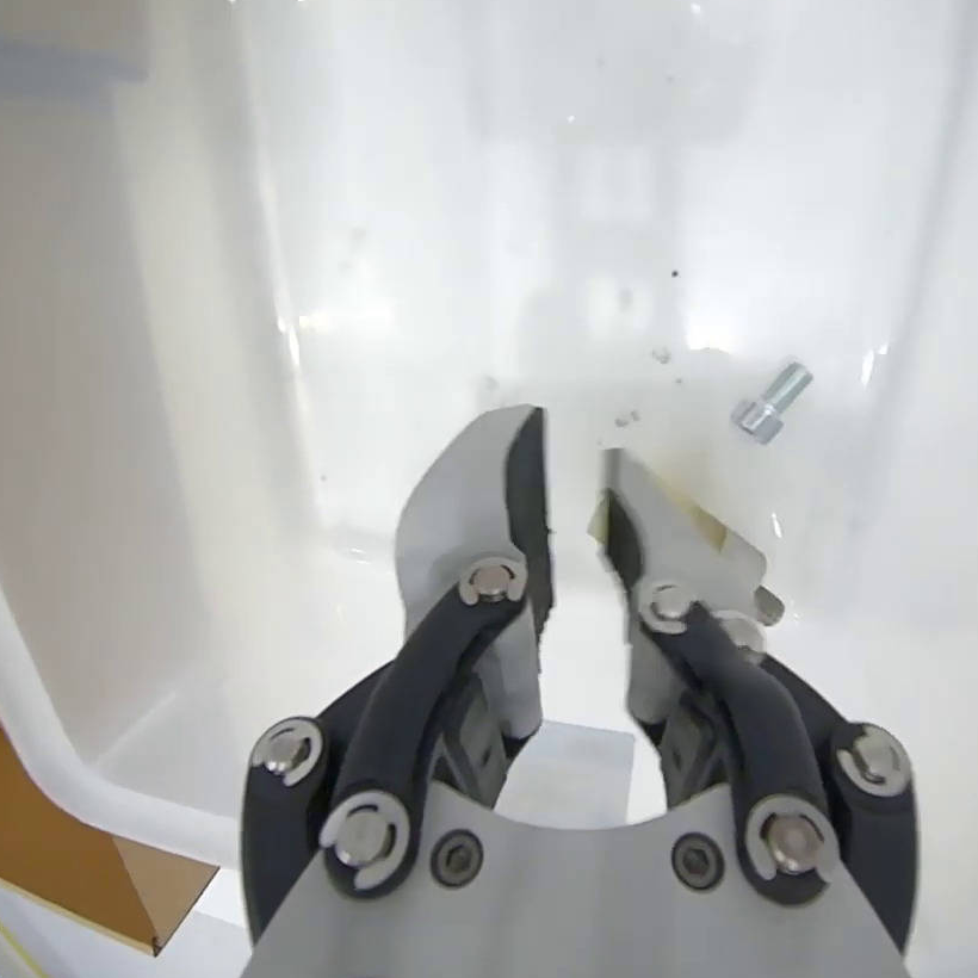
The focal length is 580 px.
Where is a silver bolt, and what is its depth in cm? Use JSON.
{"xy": [769, 403], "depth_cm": 15.3}
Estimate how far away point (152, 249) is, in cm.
17.2
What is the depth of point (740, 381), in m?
0.153
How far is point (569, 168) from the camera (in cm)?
14.2
